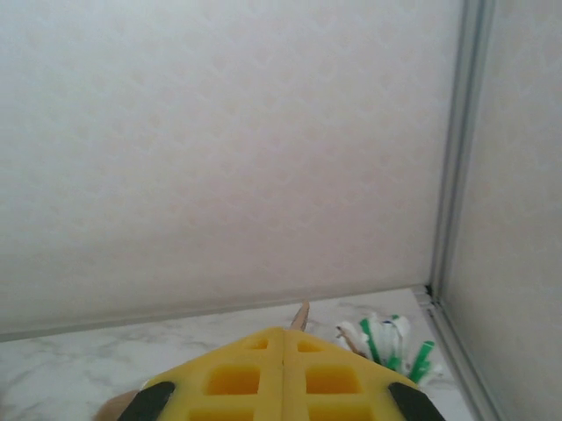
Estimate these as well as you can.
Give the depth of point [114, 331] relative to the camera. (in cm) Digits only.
82.7
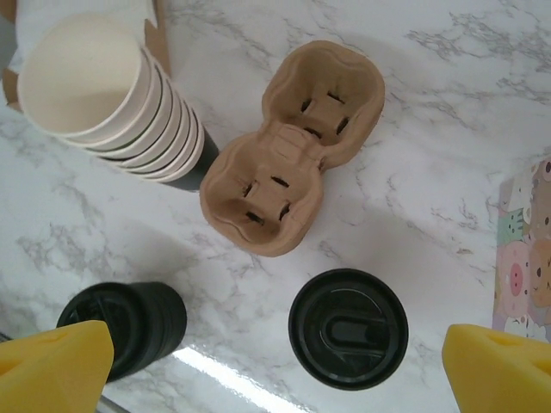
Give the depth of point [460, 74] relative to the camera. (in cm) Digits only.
38.2
